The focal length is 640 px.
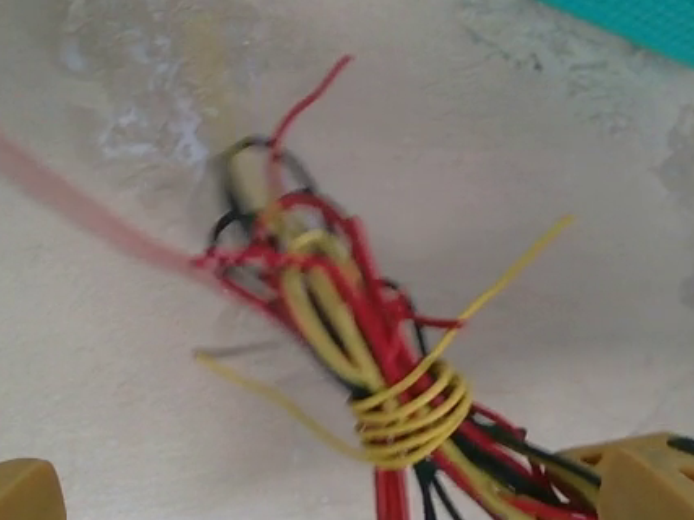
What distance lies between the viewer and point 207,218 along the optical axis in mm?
246

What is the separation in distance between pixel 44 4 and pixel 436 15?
18.7cm

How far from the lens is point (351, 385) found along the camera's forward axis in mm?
197

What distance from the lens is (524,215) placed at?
1.153ft

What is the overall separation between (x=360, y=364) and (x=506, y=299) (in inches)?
6.67

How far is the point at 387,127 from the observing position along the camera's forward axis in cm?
29.9

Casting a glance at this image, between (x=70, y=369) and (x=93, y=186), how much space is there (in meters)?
0.065

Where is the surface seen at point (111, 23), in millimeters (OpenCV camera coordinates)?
(-87, -87, 227)

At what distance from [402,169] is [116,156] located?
135mm

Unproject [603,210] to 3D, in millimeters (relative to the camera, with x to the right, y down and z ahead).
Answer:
(157, -30, 393)

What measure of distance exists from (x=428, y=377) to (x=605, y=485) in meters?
0.100

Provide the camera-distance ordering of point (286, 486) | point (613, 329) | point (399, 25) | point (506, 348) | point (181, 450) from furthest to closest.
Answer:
point (613, 329), point (506, 348), point (399, 25), point (286, 486), point (181, 450)

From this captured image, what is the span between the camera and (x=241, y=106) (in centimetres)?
25.6

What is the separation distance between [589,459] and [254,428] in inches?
4.94

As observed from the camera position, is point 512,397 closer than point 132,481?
No

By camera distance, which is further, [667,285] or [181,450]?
[667,285]

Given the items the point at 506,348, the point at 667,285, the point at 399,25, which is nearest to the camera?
the point at 399,25

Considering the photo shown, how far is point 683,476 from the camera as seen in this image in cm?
8.2

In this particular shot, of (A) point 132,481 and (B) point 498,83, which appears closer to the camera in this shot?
(A) point 132,481

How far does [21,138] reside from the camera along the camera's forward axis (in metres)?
0.209

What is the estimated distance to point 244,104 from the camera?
25.7 cm

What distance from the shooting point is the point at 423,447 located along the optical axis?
0.627 feet

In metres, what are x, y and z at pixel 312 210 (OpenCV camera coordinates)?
(-0.015, -0.021, 0.271)
